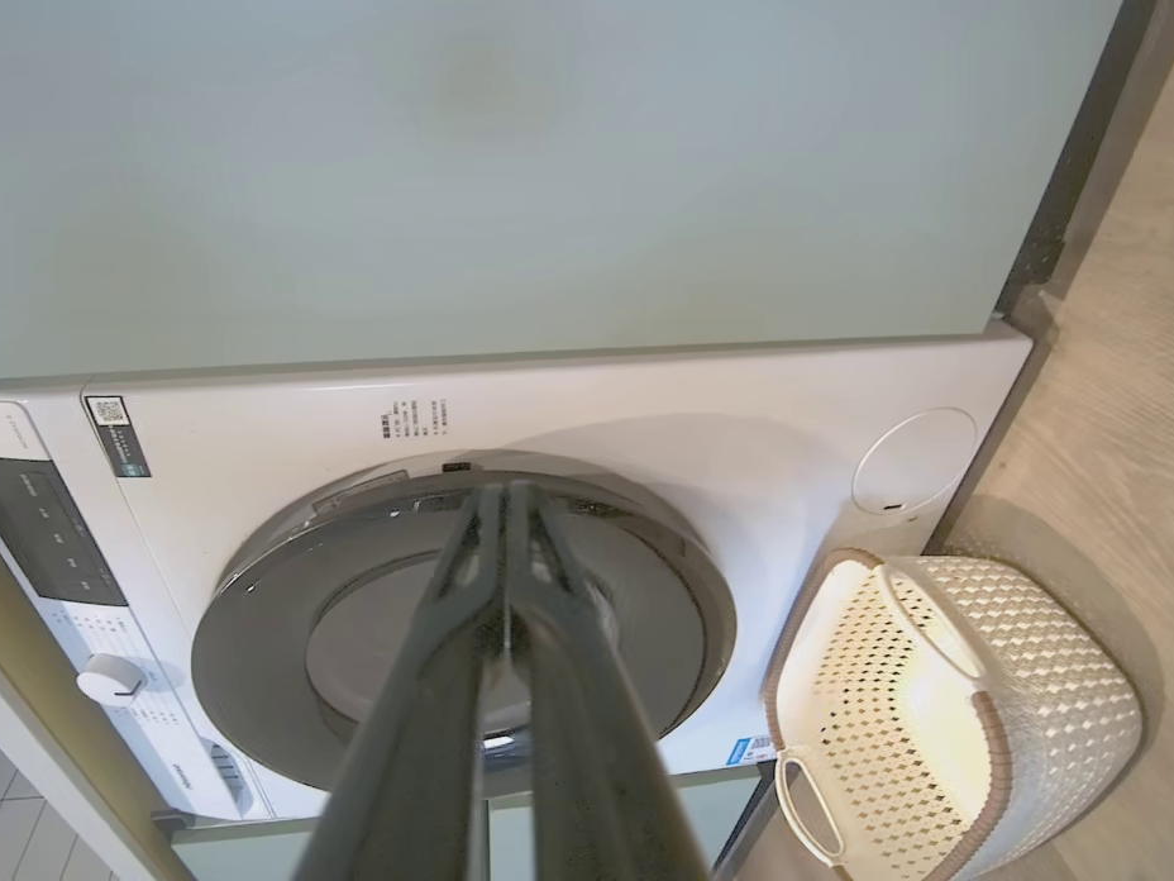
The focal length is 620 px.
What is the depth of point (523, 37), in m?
0.311
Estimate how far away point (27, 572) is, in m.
0.472
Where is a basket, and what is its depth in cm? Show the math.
Position in the image: (955, 724)
Edge pixels: (768, 715), (1140, 715)
Size in pixels = 1140 - 768 = 372 px
Actual size ≈ 31.6 cm
Depth = focal length * actual size / size in pixels = 620 * 31.6 / 372 = 52.7 cm
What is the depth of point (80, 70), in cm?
29.0
